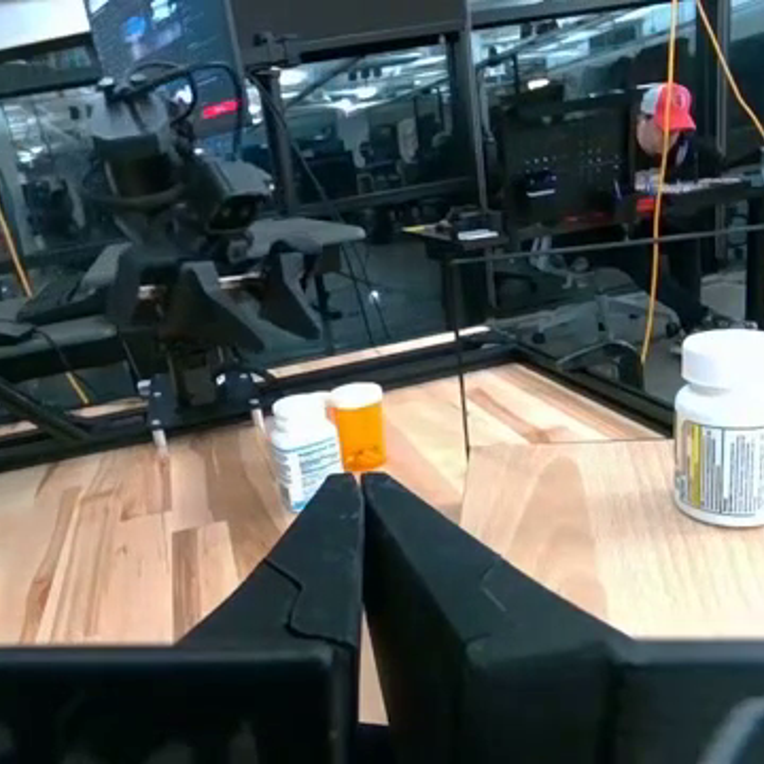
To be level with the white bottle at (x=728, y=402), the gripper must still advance 218 mm.
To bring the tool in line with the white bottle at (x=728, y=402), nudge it right.
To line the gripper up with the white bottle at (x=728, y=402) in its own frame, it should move 200 mm right and 71 mm down.
